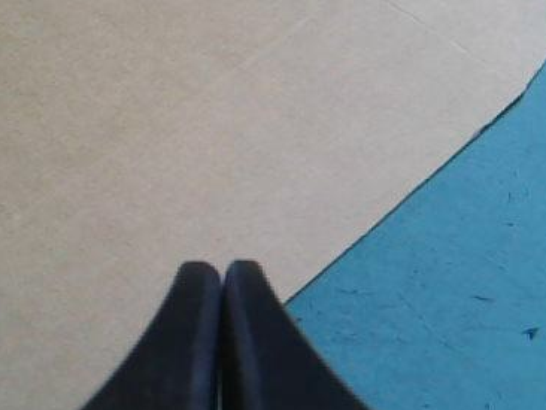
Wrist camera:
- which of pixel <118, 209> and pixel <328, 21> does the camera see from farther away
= pixel <328, 21>
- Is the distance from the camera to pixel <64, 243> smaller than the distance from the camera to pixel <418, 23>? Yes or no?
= yes
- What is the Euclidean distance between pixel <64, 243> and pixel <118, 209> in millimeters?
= 26
